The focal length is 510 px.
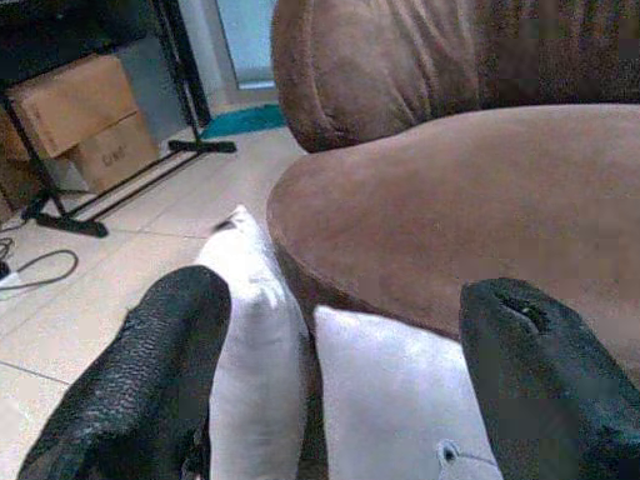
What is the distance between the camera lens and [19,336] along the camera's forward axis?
3.957ft

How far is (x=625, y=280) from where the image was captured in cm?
41.9

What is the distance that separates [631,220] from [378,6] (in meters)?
0.490

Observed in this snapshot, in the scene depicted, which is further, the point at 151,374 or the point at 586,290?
the point at 586,290

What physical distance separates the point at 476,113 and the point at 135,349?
83.2cm

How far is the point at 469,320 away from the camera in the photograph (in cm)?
10.0

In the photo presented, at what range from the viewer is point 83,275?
4.600 ft

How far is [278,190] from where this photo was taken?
73.3cm

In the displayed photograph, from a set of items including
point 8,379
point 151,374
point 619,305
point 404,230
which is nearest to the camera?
point 151,374

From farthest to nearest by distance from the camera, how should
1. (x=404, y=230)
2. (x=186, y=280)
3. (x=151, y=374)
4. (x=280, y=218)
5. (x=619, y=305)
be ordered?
(x=280, y=218), (x=404, y=230), (x=619, y=305), (x=186, y=280), (x=151, y=374)

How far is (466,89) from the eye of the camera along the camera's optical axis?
0.841 metres

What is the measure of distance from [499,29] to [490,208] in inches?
16.18

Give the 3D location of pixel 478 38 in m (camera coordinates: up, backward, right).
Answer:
(0.312, -0.805, 0.244)

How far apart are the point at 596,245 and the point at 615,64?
42.6cm

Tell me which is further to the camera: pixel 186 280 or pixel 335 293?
pixel 335 293

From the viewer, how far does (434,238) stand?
51.1 centimetres

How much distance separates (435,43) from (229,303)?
79.5cm

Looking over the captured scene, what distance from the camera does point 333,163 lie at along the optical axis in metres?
0.727

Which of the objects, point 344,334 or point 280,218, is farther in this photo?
point 280,218

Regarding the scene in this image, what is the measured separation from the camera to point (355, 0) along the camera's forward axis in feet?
2.477

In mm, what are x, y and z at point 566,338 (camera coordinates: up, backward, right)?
(-14, -72, 35)

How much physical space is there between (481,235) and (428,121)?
40.2cm

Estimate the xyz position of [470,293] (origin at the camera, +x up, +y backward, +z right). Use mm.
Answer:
(-10, -98, 29)
